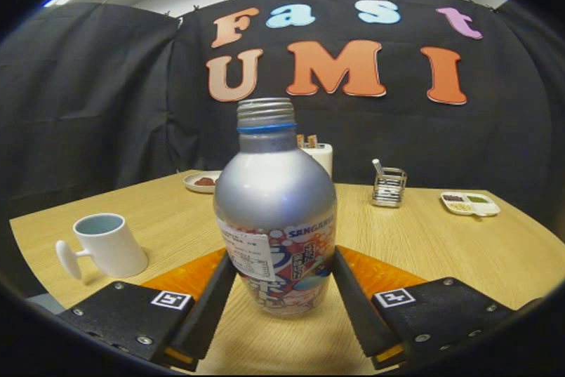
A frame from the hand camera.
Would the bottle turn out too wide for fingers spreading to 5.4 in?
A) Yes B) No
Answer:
B
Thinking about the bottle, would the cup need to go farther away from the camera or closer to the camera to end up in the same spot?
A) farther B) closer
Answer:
B
